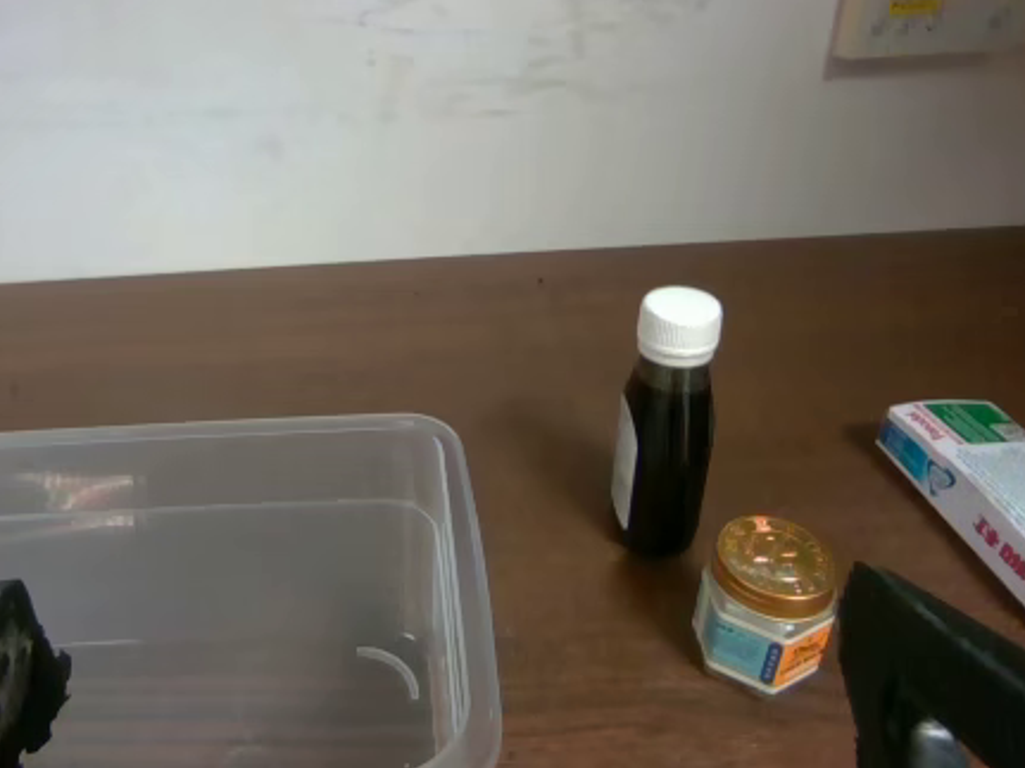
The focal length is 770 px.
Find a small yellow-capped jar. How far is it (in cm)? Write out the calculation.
Pixel: (764, 617)
Opposite edges: (738, 680), (796, 526)
Span in the image = √((796 − 738)² + (680 − 526)²) = 165 px
Physical span ≈ 5.9 cm
Distance from the camera = focal length × physical span ÷ span in the image = 770 × 5.9 ÷ 165 = 27.5 cm
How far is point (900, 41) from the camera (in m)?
0.542
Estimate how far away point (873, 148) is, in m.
0.589
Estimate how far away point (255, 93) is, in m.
0.576
